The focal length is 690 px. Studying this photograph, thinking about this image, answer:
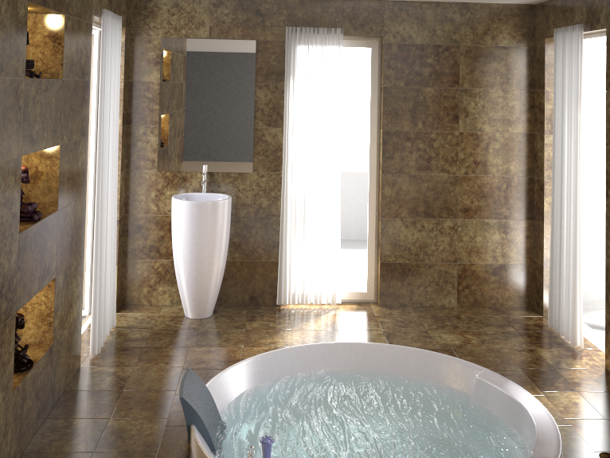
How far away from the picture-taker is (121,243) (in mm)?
5613

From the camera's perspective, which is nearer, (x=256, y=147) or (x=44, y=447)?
(x=44, y=447)

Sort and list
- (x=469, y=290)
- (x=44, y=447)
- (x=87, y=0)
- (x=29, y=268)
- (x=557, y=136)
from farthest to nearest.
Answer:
1. (x=469, y=290)
2. (x=557, y=136)
3. (x=87, y=0)
4. (x=44, y=447)
5. (x=29, y=268)

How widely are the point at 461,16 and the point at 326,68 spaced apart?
121cm

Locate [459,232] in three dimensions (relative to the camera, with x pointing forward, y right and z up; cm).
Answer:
(583, 127, -2)

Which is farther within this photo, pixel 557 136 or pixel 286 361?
pixel 557 136

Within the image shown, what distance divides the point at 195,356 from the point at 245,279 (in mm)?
1377

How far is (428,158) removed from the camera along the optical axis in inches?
224

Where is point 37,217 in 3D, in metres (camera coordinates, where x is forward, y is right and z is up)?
(3.52, -1.33, 0.06)

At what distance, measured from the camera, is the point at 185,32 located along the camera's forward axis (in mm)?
5374

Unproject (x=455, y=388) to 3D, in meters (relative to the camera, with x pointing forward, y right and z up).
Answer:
(4.27, 0.86, -0.87)

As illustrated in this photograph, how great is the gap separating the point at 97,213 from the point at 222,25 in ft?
6.06

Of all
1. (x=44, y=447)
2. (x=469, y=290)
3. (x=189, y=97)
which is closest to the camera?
(x=44, y=447)

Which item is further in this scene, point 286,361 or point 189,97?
point 189,97

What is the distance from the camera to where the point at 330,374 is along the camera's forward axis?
4.38 meters

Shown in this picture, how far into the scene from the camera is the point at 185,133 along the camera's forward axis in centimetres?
553

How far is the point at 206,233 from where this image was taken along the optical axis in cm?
528

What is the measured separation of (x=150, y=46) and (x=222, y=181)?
1.24 m

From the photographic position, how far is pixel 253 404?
3997 mm

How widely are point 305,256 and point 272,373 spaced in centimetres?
158

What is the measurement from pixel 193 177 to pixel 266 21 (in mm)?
1388

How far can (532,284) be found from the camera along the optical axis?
595 cm

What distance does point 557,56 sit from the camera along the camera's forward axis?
505 centimetres
